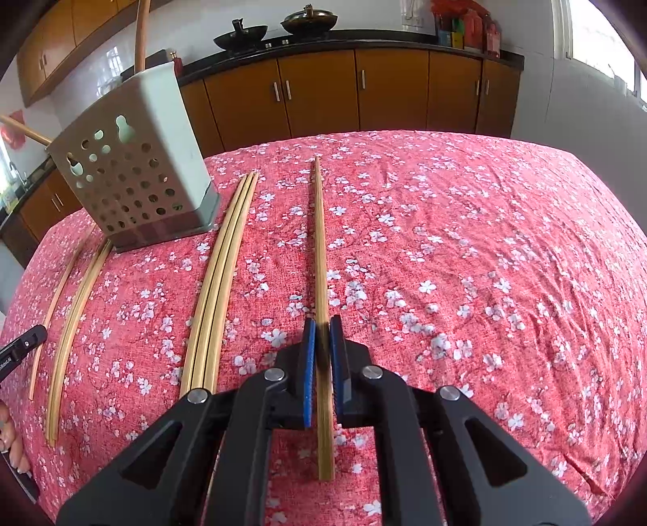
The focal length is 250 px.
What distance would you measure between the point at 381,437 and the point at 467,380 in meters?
0.078

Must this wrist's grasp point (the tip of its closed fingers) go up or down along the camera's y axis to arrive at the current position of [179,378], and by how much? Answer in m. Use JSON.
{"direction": "down", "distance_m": 0.030}

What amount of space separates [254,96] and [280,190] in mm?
1151

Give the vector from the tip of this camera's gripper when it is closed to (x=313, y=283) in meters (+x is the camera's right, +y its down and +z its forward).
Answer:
(-0.007, -0.024, 0.023)

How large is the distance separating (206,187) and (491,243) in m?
0.242

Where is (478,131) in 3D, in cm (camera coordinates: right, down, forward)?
(104.2, -88.0, 125.6)

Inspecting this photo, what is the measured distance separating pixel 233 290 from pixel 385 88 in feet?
4.480

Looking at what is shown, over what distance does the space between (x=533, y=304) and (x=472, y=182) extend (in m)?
0.143

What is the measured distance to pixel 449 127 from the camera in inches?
49.16

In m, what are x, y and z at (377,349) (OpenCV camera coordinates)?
(0.028, 0.044, 0.121)

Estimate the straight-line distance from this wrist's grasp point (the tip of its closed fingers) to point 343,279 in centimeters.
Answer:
3.7

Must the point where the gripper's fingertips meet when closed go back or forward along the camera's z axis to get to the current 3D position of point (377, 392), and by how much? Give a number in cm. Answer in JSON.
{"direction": "back", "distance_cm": 6.3}

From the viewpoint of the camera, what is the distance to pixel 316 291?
14.5cm

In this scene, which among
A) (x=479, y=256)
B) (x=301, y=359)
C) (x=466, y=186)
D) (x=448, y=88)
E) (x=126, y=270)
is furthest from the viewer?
(x=448, y=88)

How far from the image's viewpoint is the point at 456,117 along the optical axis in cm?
118.8

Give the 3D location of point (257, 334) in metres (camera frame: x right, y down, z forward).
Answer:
(-0.037, 0.040, 0.133)

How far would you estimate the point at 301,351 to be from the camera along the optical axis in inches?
3.49

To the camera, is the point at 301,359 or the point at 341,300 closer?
the point at 301,359

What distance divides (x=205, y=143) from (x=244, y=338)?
54.62 inches

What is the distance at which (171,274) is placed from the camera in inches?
6.66

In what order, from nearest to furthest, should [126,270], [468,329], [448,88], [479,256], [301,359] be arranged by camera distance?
[301,359], [468,329], [479,256], [126,270], [448,88]

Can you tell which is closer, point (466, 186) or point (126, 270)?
point (126, 270)

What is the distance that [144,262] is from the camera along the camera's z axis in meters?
0.184

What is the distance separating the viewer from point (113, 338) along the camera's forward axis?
135mm

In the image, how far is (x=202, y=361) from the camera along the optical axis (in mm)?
120

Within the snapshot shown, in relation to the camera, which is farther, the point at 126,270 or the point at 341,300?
the point at 126,270

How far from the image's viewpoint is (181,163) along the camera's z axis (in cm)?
15.6
